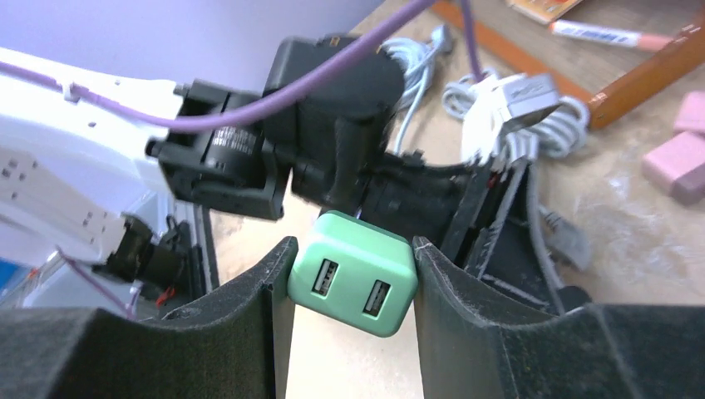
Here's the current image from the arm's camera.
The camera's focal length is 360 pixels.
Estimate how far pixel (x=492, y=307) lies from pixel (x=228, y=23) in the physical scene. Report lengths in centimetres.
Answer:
68.9 centimetres.
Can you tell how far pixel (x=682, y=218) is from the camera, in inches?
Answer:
11.1 inches.
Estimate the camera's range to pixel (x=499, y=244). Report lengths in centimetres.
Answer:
21.3 centimetres.
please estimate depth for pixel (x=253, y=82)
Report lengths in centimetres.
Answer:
70.4 centimetres.
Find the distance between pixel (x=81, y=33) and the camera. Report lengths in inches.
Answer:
21.9 inches.
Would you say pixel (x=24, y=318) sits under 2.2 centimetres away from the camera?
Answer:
No.
